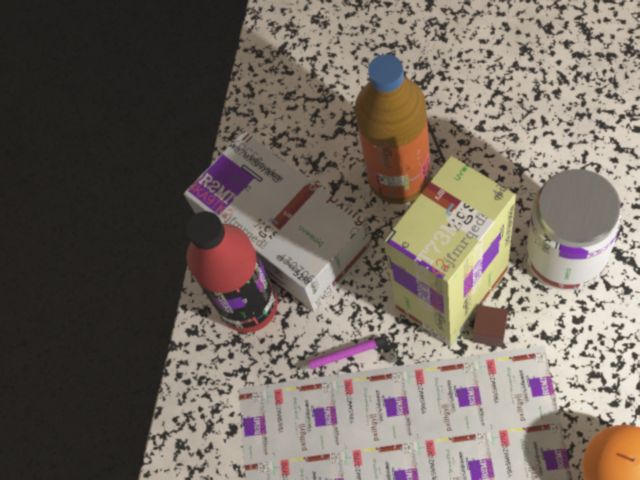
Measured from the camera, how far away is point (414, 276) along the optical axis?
86.1cm

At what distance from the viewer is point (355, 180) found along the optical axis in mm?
1057

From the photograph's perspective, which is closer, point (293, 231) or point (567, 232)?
point (567, 232)

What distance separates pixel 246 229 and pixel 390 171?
15.0 centimetres

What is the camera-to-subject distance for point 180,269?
6.865ft

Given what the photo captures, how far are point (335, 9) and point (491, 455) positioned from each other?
0.528 metres

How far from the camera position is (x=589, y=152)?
103.4 centimetres

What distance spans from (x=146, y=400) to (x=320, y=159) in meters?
1.058

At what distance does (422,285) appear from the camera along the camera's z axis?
86.7 centimetres

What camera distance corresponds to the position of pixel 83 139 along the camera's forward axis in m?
2.250

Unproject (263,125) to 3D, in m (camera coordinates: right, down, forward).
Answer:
(-0.061, -0.125, 1.098)

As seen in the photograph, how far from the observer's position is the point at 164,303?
2067 millimetres

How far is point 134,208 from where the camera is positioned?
85.18 inches

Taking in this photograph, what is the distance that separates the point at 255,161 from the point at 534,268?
0.293 meters

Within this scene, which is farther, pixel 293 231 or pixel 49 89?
pixel 49 89

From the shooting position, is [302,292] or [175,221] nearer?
[302,292]

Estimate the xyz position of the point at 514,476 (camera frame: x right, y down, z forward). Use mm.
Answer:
(177, 215, 916)
